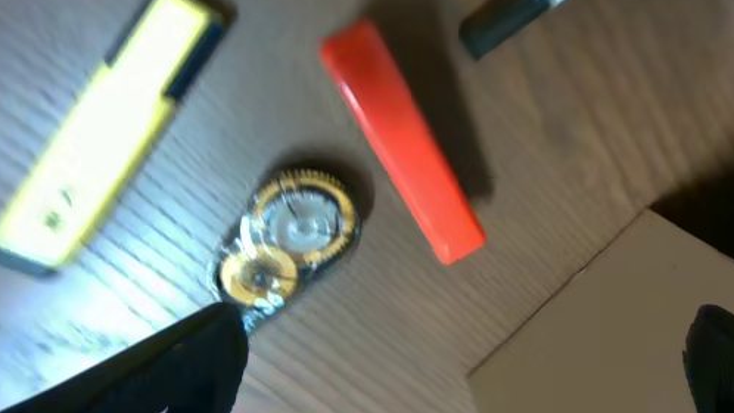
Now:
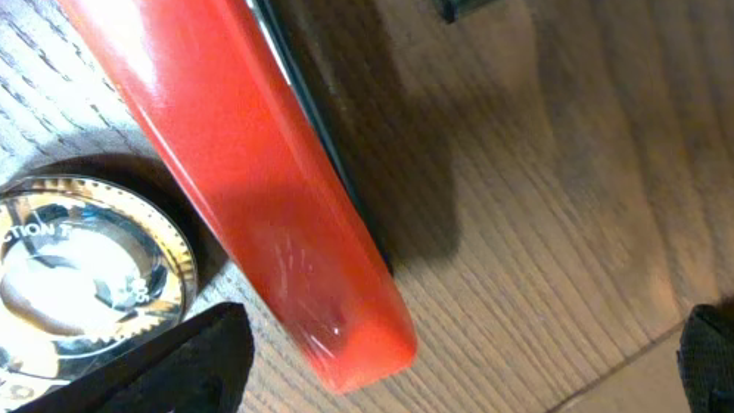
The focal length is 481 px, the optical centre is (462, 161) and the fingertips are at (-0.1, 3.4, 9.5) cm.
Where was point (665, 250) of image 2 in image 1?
[618, 171]
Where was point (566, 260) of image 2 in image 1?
[558, 186]
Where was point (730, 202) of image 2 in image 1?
[651, 136]
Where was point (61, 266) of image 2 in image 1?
[302, 214]
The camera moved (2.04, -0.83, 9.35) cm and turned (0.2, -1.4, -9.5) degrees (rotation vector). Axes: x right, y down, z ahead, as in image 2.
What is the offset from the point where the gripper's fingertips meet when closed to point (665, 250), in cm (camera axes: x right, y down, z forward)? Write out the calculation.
Match in image 1: (618, 171)
Lens distortion: small
With the camera's turn undone = (618, 171) rotated by (-0.2, 1.4, 9.5) degrees = (627, 200)
Disparity in y = 200 - 250 = -50 px
Pixels from centre = 200 - 161 = 39 px
Depth = (focal length × move down - pixels from centre × move ahead) / disparity = (481 × (-0.83) - 39 × 9.35) / (-50) = (-399.23 - 364.65) / (-50) = -763.88 / (-50) = 15.3 cm
Right of the camera = (x - centre x) × depth / focal length = (665 - 462) × 15.3 / 481 = 6.5 cm
Down from the camera = (y - centre y) × depth / focal length = (250 - 161) × 15.3 / 481 = 2.8 cm
From the fingertips = (right, down, depth) - fingertips = (6.5, 2.8, 15.3) - (-0.1, 3.4, 9.5) = (6.6, -0.6, 5.8) cm
Between the fingers? no
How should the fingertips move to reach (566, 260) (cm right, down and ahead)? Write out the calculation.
Match in image 1: (558, 186)
Lens distortion: small
With the camera's turn undone = (558, 186) rotated by (-0.2, 1.4, 9.5) degrees = (565, 204)
Disparity in y = 204 - 260 = -56 px
Pixels from centre = 204 - 161 = 43 px
Depth = (focal length × move down - pixels from centre × move ahead) / disparity = (481 × (-0.83) - 43 × 9.35) / (-56) = (-399.23 - 402.05) / (-56) = -801.28 / (-56) = 14.3 cm
Right of the camera = (x - centre x) × depth / focal length = (566 - 462) × 14.3 / 481 = 3.1 cm
Down from the camera = (y - centre y) × depth / focal length = (260 - 161) × 14.3 / 481 = 2.9 cm
From the fingertips = (right, down, depth) - fingertips = (3.1, 2.9, 14.3) - (-0.1, 3.4, 9.5) = (3.2, -0.5, 4.8) cm
Between the fingers? no
